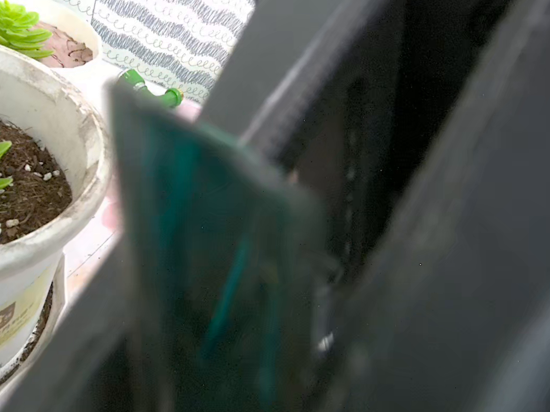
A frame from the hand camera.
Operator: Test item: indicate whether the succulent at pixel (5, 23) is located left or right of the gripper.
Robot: For the succulent at pixel (5, 23), it's left.
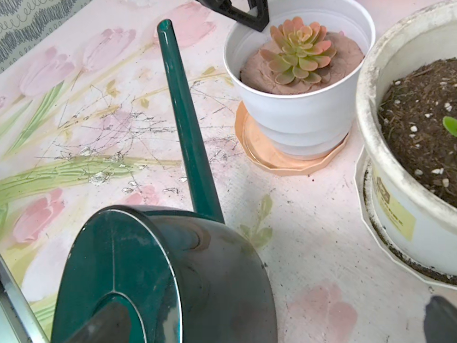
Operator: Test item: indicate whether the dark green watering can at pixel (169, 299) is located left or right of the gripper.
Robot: For the dark green watering can at pixel (169, 299), it's left.
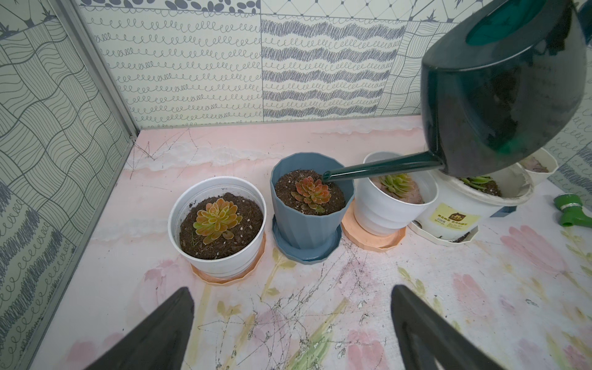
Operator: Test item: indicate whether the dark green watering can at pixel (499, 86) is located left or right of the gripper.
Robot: For the dark green watering can at pixel (499, 86), it's right.
